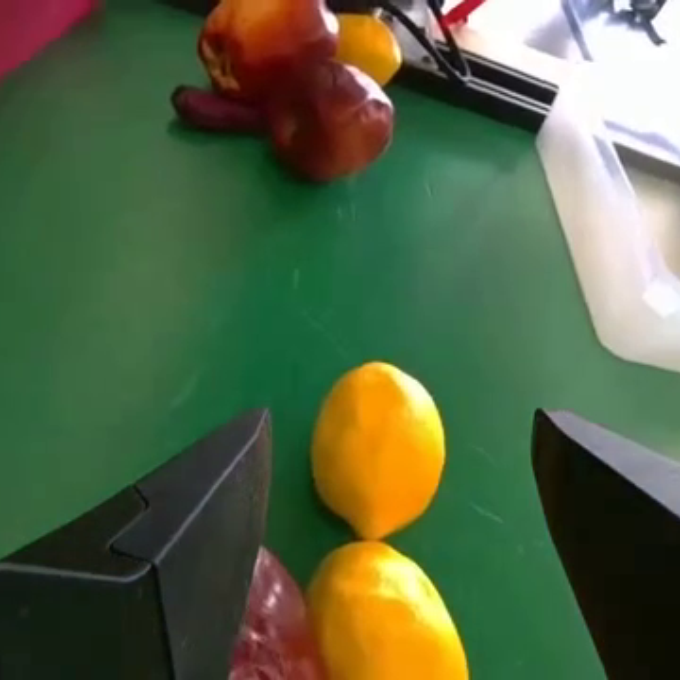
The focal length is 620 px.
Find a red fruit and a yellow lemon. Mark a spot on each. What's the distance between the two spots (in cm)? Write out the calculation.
Red fruit: at (331, 114), depth ≈ 34.0 cm
Yellow lemon: at (369, 50), depth ≈ 41.6 cm
Offset across the image ≈ 7.6 cm
Depth offset = 41.6 - 34.0 = 7.6 cm
Distance = sqrt(offset across the image^2 + depth offset^2) = sqrt(7.6^2 + 7.6^2) = 10.7 cm
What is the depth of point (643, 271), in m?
0.341
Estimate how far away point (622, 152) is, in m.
0.550
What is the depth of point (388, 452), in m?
0.218
